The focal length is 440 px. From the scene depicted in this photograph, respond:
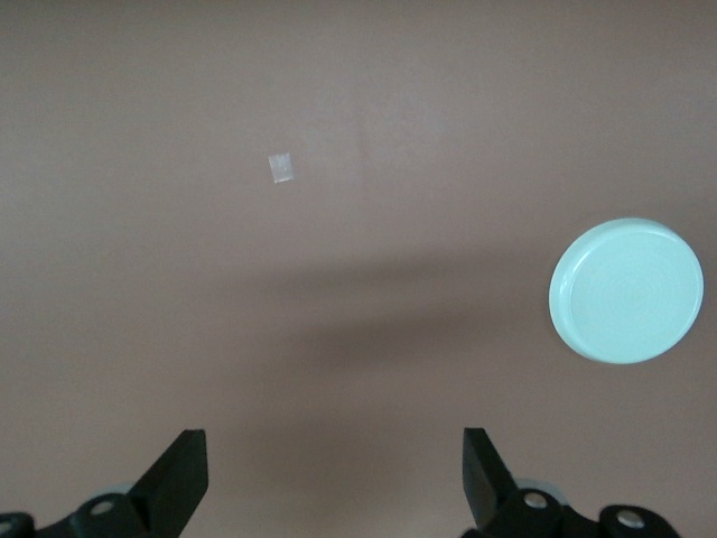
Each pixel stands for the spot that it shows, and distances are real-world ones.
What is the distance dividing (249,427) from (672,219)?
57.8cm

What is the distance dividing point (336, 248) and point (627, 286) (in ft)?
1.132

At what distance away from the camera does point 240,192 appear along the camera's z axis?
0.507 m

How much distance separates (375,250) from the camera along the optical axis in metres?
0.517

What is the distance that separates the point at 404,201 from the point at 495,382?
0.254m

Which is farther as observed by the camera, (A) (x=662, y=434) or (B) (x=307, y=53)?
(A) (x=662, y=434)

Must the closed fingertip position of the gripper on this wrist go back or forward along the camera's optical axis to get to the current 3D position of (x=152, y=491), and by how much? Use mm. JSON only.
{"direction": "back", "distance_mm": 50}

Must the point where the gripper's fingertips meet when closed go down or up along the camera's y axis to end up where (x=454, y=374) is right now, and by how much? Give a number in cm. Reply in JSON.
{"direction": "down", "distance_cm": 6.4}

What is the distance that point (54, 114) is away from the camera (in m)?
0.494

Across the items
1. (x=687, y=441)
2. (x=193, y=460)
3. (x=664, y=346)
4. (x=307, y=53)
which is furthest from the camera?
(x=687, y=441)

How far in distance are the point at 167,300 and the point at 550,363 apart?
0.481 metres

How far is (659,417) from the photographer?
1.806 ft

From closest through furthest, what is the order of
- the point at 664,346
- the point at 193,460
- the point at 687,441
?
the point at 193,460 < the point at 664,346 < the point at 687,441

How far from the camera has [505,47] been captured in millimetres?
474

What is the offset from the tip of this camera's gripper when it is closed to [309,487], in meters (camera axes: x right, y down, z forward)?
(-0.059, 0.221, 0.411)

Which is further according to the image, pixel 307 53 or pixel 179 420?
pixel 179 420

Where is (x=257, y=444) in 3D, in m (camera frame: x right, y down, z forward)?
(-0.137, 0.223, 0.565)

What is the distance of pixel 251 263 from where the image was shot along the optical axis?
1.713ft

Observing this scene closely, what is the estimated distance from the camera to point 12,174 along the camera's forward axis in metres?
0.507

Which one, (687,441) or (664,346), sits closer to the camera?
(664,346)

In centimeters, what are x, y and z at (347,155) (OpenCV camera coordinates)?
(-1.6, -13.6, 49.7)

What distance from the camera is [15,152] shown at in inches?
19.79

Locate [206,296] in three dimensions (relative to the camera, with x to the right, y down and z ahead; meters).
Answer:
(-0.190, 0.028, 0.530)

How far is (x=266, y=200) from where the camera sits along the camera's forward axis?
508mm

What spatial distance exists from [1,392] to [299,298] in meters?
0.411

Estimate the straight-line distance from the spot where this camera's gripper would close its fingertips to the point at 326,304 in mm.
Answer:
368

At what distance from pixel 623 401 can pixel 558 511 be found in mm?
542
